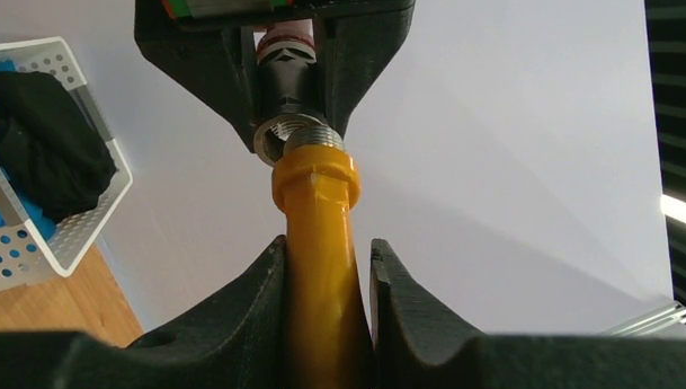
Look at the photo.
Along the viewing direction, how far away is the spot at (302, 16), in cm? Roughly 11.8cm from the viewpoint.
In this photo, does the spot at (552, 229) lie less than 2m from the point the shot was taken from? Yes
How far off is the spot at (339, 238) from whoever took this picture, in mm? It's 127mm away.
